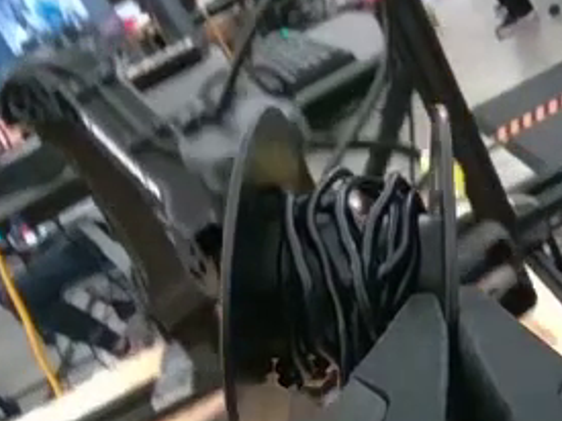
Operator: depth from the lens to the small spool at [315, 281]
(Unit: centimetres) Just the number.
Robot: 12.7
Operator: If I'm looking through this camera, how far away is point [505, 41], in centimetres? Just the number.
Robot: 370.3
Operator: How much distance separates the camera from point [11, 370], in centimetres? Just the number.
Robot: 314.8
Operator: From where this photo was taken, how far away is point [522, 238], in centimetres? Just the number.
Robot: 71.3
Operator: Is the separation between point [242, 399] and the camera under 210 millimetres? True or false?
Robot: True
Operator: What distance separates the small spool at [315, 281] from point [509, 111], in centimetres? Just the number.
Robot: 294.7
